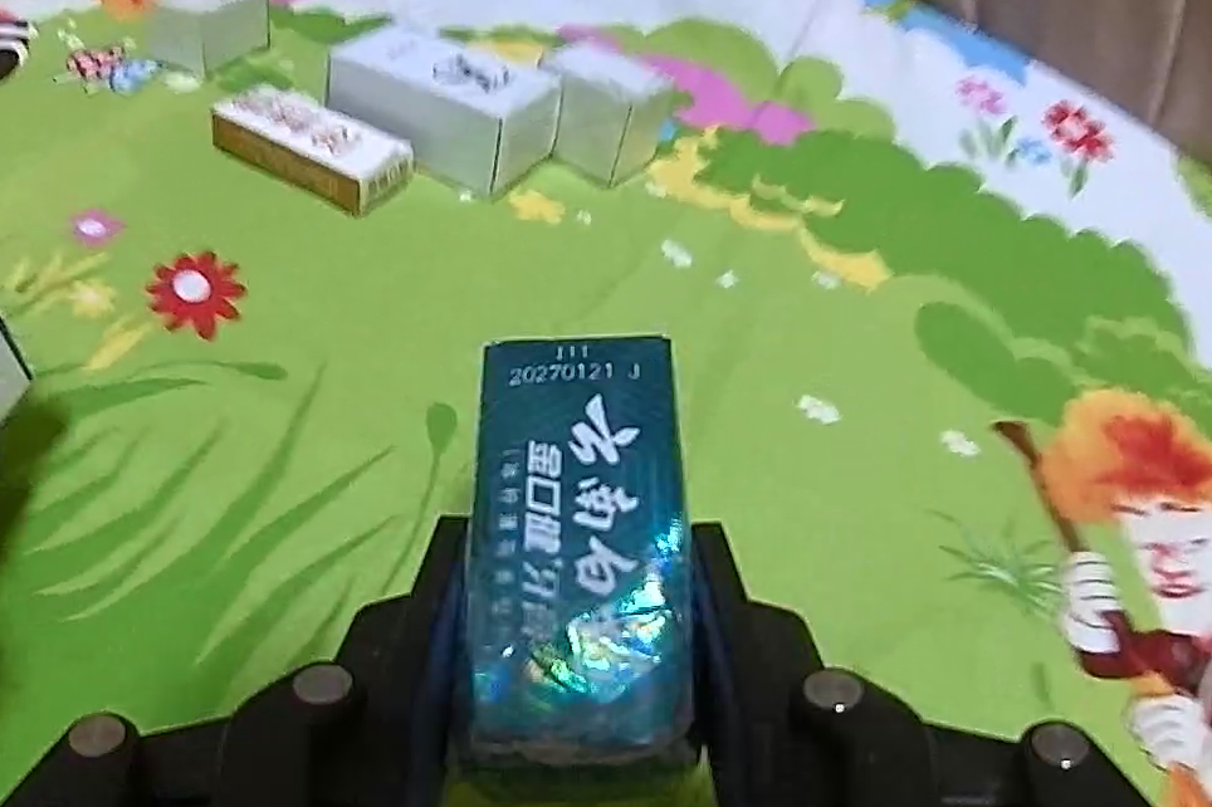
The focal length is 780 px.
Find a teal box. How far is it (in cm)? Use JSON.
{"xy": [581, 551], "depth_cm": 9.4}
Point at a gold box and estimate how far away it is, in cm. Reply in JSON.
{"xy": [311, 148], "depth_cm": 25.5}
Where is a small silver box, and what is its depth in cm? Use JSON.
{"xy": [210, 25], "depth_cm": 30.2}
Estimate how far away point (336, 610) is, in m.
0.16
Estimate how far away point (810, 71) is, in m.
0.38
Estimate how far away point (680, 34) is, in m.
0.41
